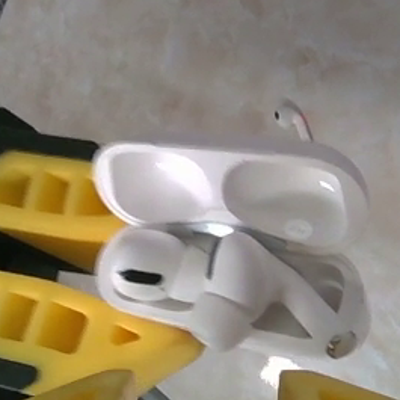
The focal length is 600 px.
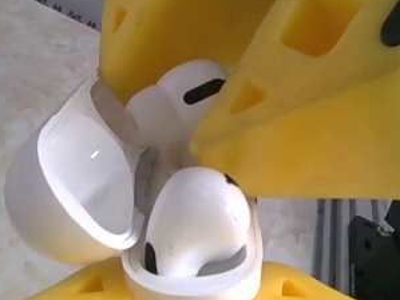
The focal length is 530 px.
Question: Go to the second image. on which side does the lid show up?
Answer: left

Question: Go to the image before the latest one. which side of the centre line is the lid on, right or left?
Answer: right

